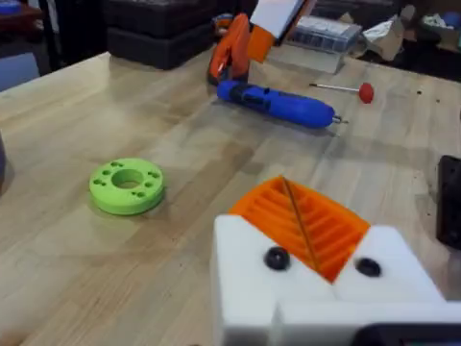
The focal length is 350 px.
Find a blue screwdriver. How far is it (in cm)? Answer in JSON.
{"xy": [290, 107], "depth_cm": 57.2}
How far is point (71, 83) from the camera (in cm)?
66.9
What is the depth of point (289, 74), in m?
0.776
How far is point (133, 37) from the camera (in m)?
0.735
